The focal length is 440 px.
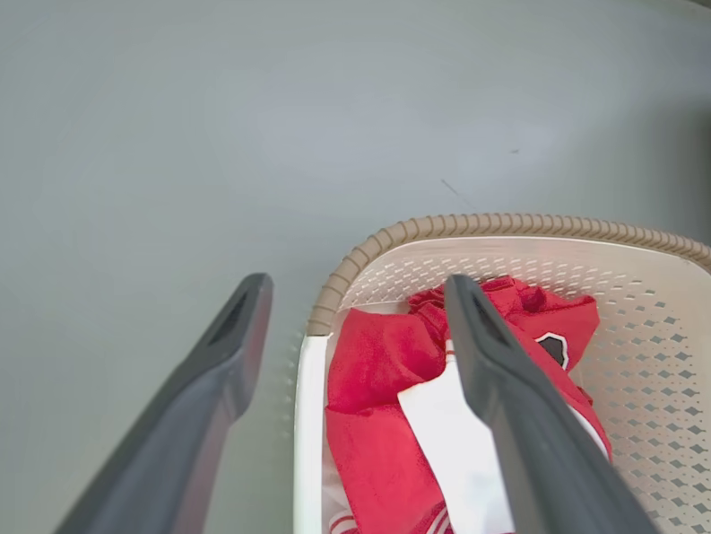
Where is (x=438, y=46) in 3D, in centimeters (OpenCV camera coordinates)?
(7.6, -20.3, 40.1)

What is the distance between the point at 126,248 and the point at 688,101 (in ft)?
1.96

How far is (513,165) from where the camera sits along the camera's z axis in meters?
0.40

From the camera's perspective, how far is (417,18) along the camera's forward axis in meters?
0.40

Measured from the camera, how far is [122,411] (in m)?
0.27

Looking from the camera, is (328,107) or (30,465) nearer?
(30,465)

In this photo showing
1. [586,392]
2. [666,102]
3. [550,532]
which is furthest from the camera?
[666,102]

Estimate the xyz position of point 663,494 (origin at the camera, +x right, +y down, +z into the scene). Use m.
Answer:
(0.199, 0.147, 0.282)

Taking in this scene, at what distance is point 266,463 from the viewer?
0.959 ft

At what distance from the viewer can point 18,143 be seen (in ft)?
0.91

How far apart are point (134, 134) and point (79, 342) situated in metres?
0.15

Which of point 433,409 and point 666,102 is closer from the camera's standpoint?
point 433,409

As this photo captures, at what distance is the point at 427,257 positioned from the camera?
0.761ft

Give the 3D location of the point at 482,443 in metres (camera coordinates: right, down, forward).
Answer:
(0.078, 0.108, 0.270)

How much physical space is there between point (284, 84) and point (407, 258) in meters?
0.20

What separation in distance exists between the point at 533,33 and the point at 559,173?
151 millimetres

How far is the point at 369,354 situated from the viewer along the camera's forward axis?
0.27 m

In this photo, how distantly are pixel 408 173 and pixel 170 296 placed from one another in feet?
0.68

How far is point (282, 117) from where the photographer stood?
34.0 cm

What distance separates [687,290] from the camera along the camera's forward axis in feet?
0.88

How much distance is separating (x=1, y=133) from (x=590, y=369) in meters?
0.44

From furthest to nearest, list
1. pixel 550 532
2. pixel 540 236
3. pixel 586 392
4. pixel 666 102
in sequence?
1. pixel 666 102
2. pixel 586 392
3. pixel 540 236
4. pixel 550 532

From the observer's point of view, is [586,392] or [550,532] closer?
[550,532]
